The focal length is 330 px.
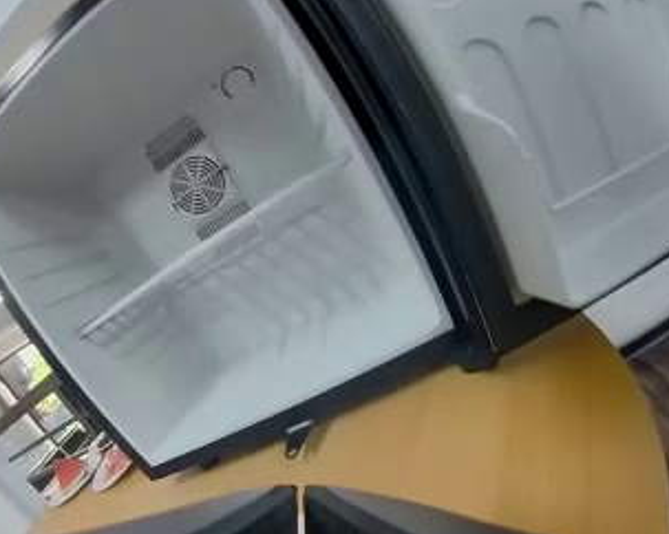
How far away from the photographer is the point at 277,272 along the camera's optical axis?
485mm

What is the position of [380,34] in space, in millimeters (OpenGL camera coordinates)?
(30, 145, -193)

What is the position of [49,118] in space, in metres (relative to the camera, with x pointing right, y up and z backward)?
(-0.297, 0.174, -0.281)

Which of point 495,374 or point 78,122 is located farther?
point 78,122

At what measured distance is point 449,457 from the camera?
0.715 ft

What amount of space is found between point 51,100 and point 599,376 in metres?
0.55

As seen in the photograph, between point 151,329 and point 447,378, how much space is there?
1.302 ft

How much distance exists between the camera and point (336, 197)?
1.521ft

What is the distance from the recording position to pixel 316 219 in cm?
47.1

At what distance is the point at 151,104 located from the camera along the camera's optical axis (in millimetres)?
408

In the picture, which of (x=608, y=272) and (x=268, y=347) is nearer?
(x=608, y=272)

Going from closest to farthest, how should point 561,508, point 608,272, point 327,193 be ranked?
point 561,508
point 608,272
point 327,193

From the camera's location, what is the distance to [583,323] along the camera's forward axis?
0.27 meters

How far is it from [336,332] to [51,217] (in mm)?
404

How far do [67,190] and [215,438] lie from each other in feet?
1.35

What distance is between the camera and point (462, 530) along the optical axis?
63 mm

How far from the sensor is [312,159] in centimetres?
45.1

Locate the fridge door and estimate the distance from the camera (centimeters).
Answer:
[535,54], 20.2 centimeters
